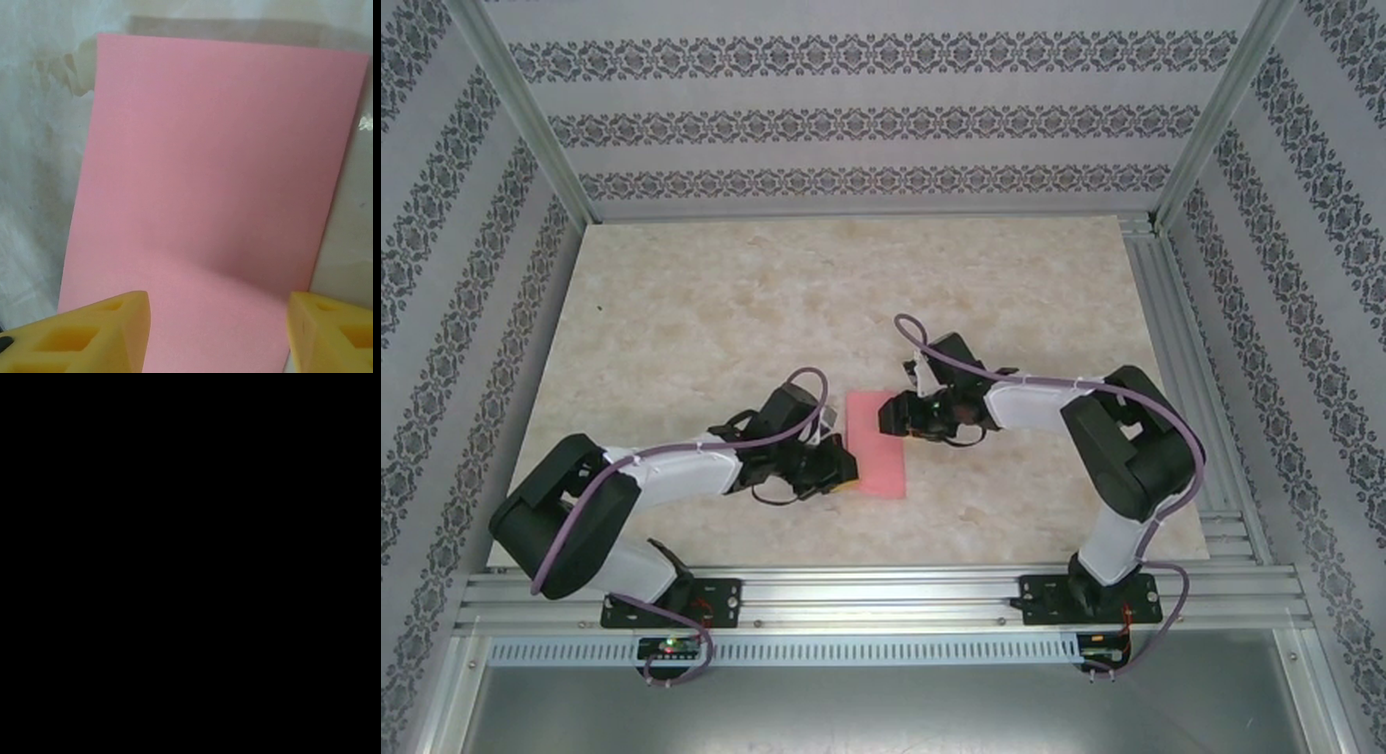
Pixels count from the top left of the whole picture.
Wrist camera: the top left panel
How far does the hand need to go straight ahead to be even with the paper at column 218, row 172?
about 25 mm
